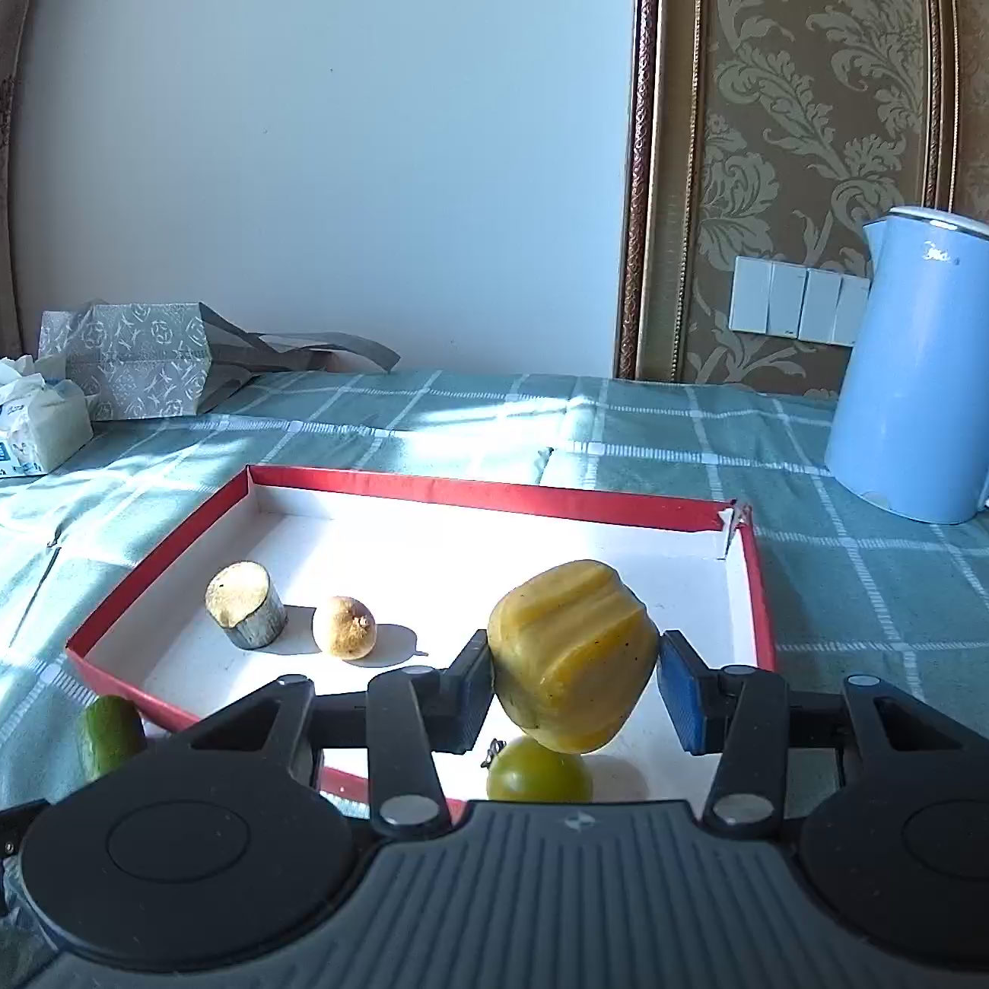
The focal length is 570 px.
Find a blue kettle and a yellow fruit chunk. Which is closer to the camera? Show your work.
Blue kettle: pixel (941, 364), depth: about 34.7 cm
Yellow fruit chunk: pixel (571, 654), depth: about 12.2 cm
Comparison: 12.2 < 34.7
Closer: yellow fruit chunk
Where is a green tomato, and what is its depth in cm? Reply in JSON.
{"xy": [537, 771], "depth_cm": 17.4}
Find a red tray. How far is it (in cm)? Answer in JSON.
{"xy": [460, 489], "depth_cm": 33.1}
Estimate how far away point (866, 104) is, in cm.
48.7
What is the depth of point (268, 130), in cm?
59.3
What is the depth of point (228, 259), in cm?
68.7
